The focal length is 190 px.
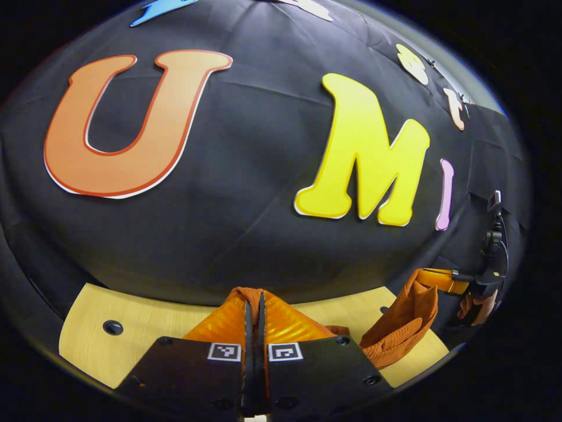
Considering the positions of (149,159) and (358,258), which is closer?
(149,159)

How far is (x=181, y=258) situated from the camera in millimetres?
270

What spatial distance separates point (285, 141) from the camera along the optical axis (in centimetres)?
25.9

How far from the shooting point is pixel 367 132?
0.291 metres

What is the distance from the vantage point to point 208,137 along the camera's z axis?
0.224m

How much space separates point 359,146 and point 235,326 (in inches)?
13.16

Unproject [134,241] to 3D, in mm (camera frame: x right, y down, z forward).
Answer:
(-234, 56, 229)

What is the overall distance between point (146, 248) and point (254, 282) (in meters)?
0.217

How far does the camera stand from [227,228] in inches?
10.75

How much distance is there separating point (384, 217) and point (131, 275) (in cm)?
55.6

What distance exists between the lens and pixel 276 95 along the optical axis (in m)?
0.233

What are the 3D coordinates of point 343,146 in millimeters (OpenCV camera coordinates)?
(108, -122, 285)

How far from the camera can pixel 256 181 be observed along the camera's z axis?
264 mm

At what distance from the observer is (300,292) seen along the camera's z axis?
42.5 cm

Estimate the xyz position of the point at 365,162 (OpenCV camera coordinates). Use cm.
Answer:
(15.5, -9.9, 30.7)

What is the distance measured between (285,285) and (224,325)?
0.328 m

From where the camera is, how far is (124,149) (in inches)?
7.11

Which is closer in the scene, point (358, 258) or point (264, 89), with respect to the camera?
point (264, 89)

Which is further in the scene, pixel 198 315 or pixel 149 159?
pixel 198 315

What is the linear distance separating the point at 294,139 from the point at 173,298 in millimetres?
448

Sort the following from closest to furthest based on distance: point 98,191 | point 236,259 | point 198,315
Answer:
point 98,191 < point 236,259 < point 198,315

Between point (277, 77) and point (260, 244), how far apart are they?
0.314 meters

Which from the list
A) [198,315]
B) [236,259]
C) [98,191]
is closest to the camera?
[98,191]
